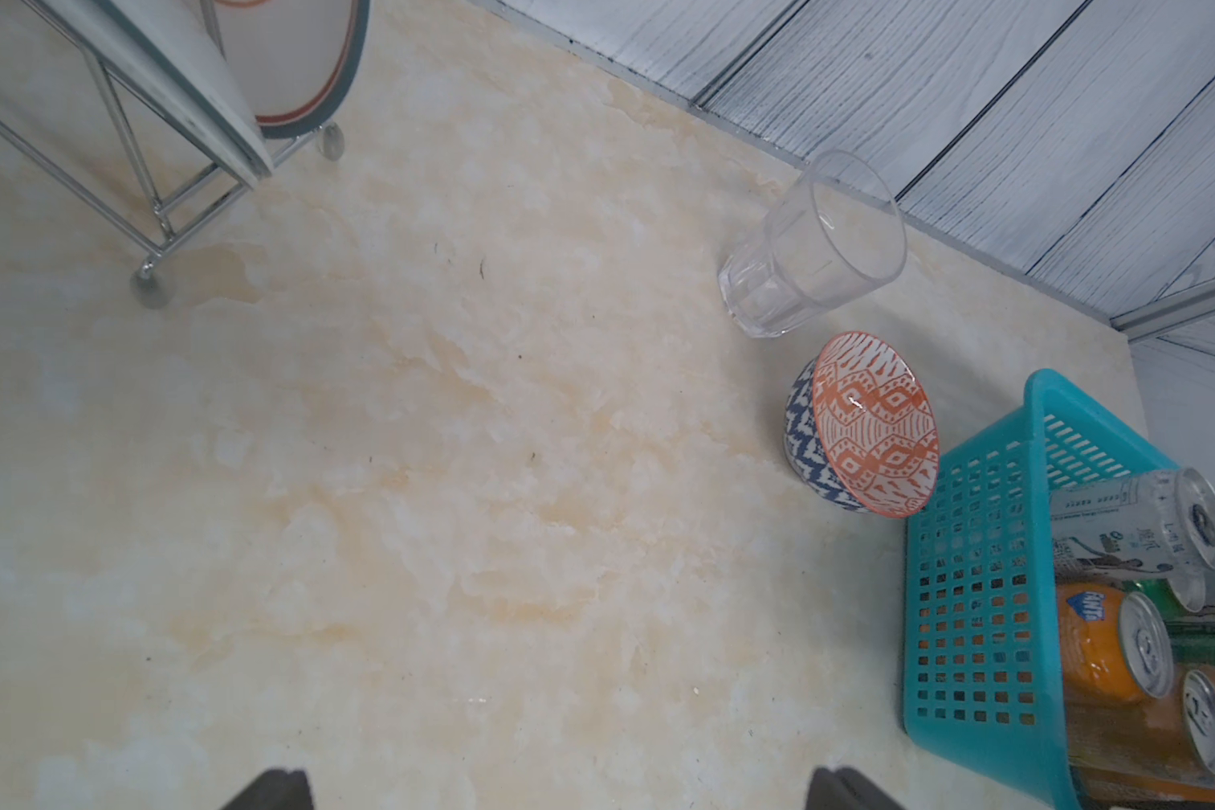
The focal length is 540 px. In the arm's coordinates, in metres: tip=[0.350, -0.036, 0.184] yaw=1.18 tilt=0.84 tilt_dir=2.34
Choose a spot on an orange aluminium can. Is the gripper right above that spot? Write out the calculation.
Orange aluminium can: at (1116, 655)
Spot straight below the gripper: (386, 693)
Error right in the picture ~ 0.392 m
Error up in the picture ~ 0.014 m
Picture right, in the arm's axes = (cos(yaw), sin(yaw)) = (cos(1.18), sin(1.18)) = (0.381, 0.925)
Picture up, in the arm's axes = (-sin(yaw), cos(yaw)) = (-0.925, 0.381)
Move = error right * picture right + error up * picture up = 0.392 * (0.381, 0.925) + 0.014 * (-0.925, 0.381) = (0.136, 0.368) m
Goal = tip + move = (0.350, -0.036) + (0.136, 0.368) = (0.486, 0.332) m
Distance to move = sqrt(0.136**2 + 0.368**2) = 0.392 m
Lined up (within 0.02 m)? 0.392 >= 0.02, so no
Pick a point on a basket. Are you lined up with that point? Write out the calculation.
Basket: at (983, 641)
Spot straight below the gripper: (386, 693)
Error right in the picture ~ 0.336 m
Error up in the picture ~ 0.021 m
Picture right, in the arm's axes = (cos(yaw), sin(yaw)) = (cos(1.18), sin(1.18)) = (0.381, 0.925)
Picture up, in the arm's axes = (-sin(yaw), cos(yaw)) = (-0.925, 0.381)
Move = error right * picture right + error up * picture up = 0.336 * (0.381, 0.925) + 0.021 * (-0.925, 0.381) = (0.109, 0.319) m
Goal = tip + move = (0.350, -0.036) + (0.109, 0.319) = (0.459, 0.283) m
Distance to move = sqrt(0.109**2 + 0.319**2) = 0.337 m
Lined up (within 0.02 m)? 0.337 >= 0.02, so no
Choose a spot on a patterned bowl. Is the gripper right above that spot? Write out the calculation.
Patterned bowl: at (859, 411)
Spot straight below the gripper: (386, 693)
Error right in the picture ~ 0.296 m
Error up in the picture ~ 0.162 m
Picture right, in the arm's axes = (cos(yaw), sin(yaw)) = (cos(1.18), sin(1.18)) = (0.381, 0.925)
Picture up, in the arm's axes = (-sin(yaw), cos(yaw)) = (-0.925, 0.381)
Move = error right * picture right + error up * picture up = 0.296 * (0.381, 0.925) + 0.162 * (-0.925, 0.381) = (-0.037, 0.336) m
Goal = tip + move = (0.350, -0.036) + (-0.037, 0.336) = (0.313, 0.300) m
Distance to move = sqrt((-0.037)**2 + 0.336**2) = 0.338 m
Lined up (within 0.02 m)? 0.338 >= 0.02, so no
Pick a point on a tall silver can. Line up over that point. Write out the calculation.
Tall silver can: at (1132, 527)
Spot straight below the gripper: (386, 693)
Error right in the picture ~ 0.410 m
Error up in the picture ~ 0.083 m
Picture right, in the arm's axes = (cos(yaw), sin(yaw)) = (cos(1.18), sin(1.18)) = (0.381, 0.925)
Picture up, in the arm's axes = (-sin(yaw), cos(yaw)) = (-0.925, 0.381)
Move = error right * picture right + error up * picture up = 0.410 * (0.381, 0.925) + 0.083 * (-0.925, 0.381) = (0.079, 0.411) m
Goal = tip + move = (0.350, -0.036) + (0.079, 0.411) = (0.429, 0.375) m
Distance to move = sqrt(0.079**2 + 0.411**2) = 0.419 m
Already lined up (within 0.02 m)? 0.419 >= 0.02, so no
